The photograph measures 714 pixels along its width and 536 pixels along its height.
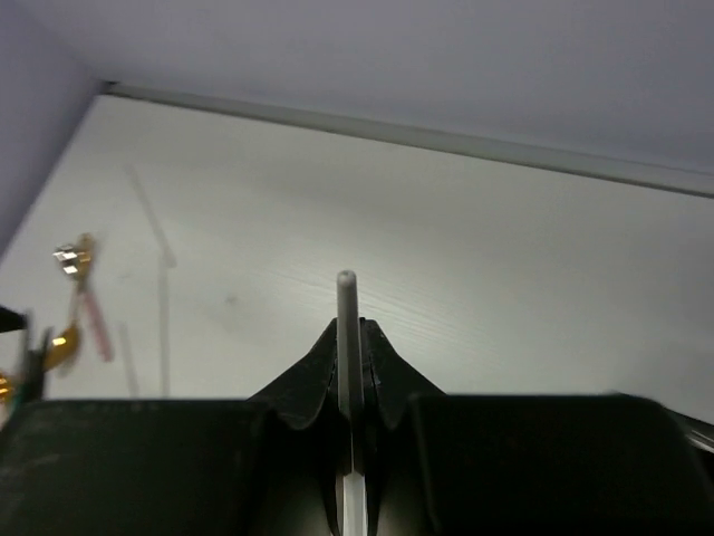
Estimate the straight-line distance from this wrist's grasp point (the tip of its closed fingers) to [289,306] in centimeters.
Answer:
38.2

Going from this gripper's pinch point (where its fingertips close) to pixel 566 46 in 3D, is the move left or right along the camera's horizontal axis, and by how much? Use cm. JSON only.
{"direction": "right", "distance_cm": 17.7}

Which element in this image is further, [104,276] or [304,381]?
[104,276]

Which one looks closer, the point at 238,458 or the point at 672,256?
the point at 238,458

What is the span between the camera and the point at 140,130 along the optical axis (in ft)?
2.400

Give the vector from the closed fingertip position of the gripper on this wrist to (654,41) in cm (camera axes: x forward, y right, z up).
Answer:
(17.7, 22.6, 18.9)

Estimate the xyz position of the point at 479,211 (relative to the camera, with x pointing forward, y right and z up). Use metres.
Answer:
(0.482, 0.138, 0.060)

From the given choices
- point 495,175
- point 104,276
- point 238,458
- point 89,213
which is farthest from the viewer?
point 89,213

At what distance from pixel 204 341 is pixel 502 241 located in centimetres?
37.2

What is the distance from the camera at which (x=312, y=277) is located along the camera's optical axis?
525 millimetres

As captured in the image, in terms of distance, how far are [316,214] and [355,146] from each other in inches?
4.07

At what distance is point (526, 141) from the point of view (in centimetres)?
49.1

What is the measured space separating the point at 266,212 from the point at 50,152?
492 mm

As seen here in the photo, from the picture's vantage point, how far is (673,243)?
40.6 centimetres

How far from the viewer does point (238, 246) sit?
0.579 m

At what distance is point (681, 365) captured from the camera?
0.374 metres

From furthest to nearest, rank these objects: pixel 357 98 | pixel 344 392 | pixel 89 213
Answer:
pixel 89 213
pixel 357 98
pixel 344 392

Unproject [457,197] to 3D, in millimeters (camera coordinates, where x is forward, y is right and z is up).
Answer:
(496, 118, 78)

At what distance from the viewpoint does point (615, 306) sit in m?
0.406

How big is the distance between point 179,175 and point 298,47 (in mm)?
275

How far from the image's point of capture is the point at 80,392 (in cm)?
58.8

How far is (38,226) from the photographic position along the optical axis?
0.740 metres

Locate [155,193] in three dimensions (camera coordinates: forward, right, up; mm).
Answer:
(666, -301, 110)

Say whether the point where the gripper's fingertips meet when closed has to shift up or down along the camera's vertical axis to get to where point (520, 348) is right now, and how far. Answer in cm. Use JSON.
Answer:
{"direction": "down", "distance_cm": 5.9}

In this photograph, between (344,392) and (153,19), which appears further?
(153,19)

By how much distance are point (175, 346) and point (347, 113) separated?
381 millimetres

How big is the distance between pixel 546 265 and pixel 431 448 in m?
0.449
